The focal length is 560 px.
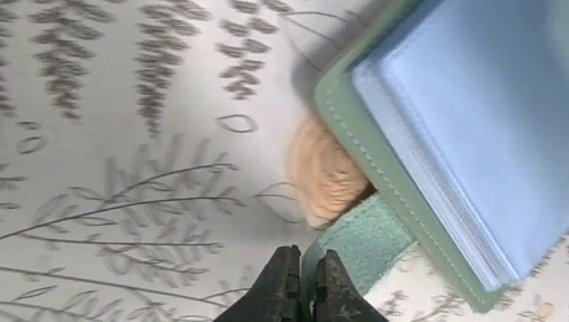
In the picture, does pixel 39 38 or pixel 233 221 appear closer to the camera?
pixel 39 38

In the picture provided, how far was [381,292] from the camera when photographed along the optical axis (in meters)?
0.18

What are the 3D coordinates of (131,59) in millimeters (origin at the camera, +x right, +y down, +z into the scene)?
(-33, -22, 125)

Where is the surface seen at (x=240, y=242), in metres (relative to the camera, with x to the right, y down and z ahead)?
(-0.012, 0.022, 0.150)

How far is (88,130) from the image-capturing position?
126 mm

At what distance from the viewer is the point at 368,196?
0.16 m

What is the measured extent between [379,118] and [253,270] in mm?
54

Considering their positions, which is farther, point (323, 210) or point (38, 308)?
point (323, 210)

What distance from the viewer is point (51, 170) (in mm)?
127

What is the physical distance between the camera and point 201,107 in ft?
0.44

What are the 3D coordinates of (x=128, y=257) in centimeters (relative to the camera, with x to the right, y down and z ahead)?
(-3.9, 2.4, 14.0)

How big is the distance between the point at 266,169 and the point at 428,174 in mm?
44

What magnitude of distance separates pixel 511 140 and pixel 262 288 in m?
0.09

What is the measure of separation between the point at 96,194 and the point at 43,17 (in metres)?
0.04

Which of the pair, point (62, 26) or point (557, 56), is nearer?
point (62, 26)

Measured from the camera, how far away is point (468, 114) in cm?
14.4

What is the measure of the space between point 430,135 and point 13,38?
0.318 feet

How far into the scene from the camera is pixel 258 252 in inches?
6.04

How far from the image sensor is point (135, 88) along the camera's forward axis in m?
0.13

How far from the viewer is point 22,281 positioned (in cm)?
13.2

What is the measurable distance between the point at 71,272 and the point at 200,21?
67mm
